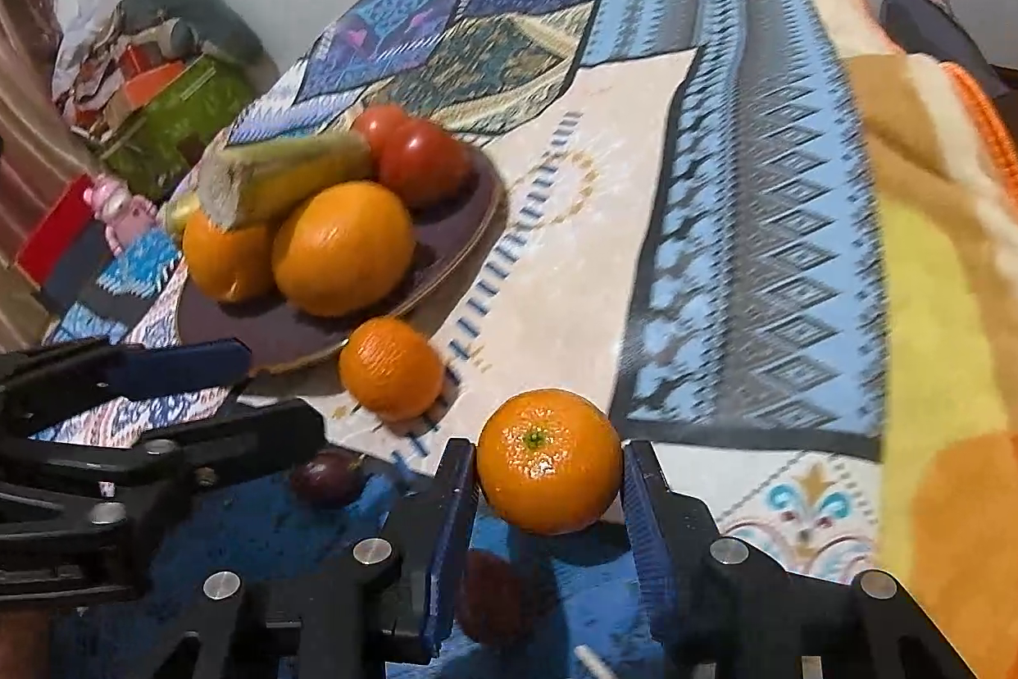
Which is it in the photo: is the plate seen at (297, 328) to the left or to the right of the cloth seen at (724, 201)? Left
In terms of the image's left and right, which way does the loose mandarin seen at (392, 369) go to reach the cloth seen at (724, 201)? Right
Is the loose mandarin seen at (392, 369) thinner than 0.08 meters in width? Yes
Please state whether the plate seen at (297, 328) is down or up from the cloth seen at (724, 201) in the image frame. Down
